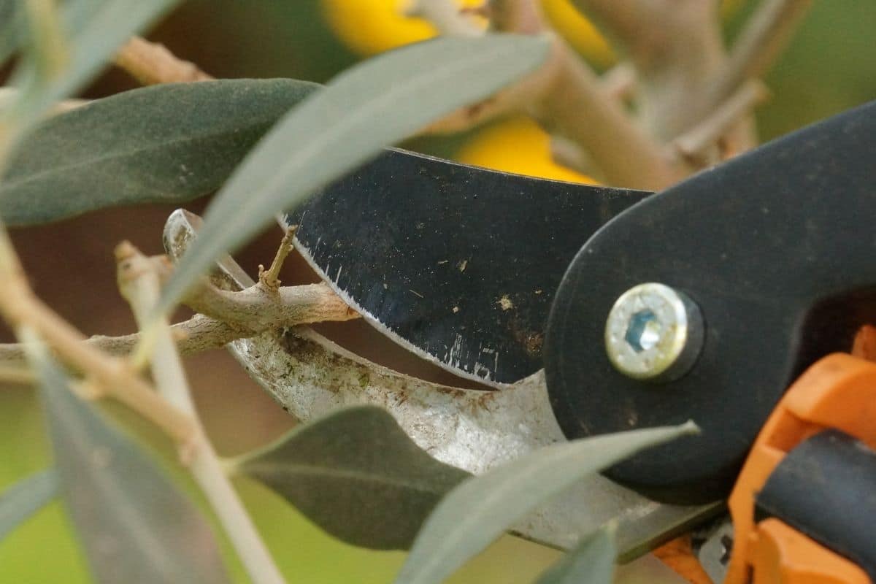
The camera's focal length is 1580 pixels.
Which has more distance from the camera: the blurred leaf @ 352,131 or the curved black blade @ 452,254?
the curved black blade
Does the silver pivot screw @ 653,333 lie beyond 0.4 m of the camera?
no
